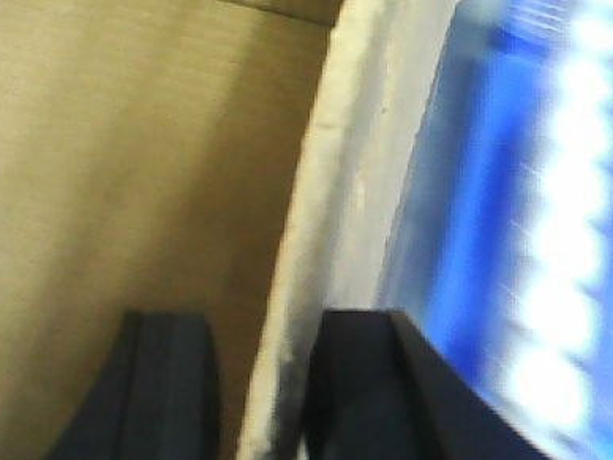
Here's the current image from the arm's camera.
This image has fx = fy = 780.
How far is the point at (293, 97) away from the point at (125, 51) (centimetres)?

Close to 7.8 centimeters.

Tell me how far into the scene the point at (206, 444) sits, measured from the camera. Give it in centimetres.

The point at (206, 444) sits about 8.8 centimeters away.

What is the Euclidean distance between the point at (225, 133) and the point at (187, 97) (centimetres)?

That's roughly 2.5 centimeters.

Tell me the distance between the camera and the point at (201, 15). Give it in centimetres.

33.9 centimeters or so.

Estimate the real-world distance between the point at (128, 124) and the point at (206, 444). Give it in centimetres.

It's about 25.5 centimeters.

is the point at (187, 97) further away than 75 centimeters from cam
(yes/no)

No

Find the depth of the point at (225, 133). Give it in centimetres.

32.5 centimeters or so.

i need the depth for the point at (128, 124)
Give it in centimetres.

Around 32.5 centimeters.

